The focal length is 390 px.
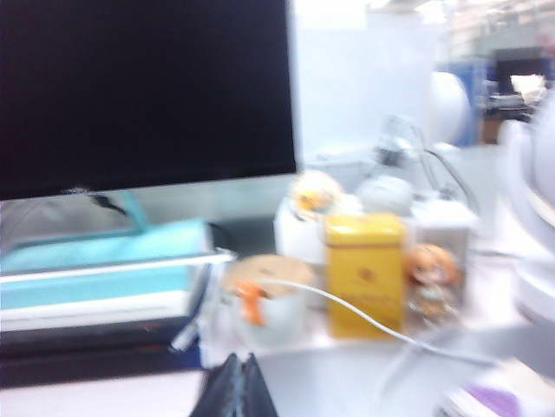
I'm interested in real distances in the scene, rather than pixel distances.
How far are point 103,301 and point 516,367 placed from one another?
406mm

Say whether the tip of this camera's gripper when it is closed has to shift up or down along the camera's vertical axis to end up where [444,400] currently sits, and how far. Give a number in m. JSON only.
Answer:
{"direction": "down", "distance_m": 0.108}

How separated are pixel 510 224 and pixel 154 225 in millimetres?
662

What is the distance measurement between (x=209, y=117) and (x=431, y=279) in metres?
0.317

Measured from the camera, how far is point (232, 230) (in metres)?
0.681

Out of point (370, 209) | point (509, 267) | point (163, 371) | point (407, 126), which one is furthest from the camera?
point (407, 126)

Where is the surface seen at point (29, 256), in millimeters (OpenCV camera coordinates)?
(-331, 65, 519)

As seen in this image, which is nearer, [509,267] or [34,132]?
[34,132]

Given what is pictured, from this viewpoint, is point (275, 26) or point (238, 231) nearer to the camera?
point (275, 26)

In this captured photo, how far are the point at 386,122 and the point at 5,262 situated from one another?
64.4cm

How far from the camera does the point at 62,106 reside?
0.450 m

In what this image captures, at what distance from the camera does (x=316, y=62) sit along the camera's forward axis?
702mm

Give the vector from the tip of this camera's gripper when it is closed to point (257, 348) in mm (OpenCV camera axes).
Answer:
(-18, 119, 342)

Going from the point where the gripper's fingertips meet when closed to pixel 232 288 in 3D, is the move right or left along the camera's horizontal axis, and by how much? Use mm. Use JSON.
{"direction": "left", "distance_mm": 45}

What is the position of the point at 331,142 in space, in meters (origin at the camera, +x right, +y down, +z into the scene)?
(0.093, -0.121, 0.744)

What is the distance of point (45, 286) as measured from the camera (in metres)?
0.436

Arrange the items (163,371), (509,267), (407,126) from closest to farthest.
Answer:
(163,371) → (509,267) → (407,126)

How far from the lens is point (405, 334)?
0.440 m

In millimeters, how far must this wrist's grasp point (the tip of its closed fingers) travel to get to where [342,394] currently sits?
285

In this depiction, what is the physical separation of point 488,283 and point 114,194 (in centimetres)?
55.3

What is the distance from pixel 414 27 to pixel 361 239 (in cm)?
49.8

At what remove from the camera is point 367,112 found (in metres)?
0.737

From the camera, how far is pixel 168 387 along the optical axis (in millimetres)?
407

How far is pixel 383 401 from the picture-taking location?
33.2 centimetres

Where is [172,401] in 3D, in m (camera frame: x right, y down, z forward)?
(-0.107, 0.189, 0.385)

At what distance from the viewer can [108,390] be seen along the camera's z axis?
40.7 cm

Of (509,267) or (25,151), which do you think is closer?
(25,151)
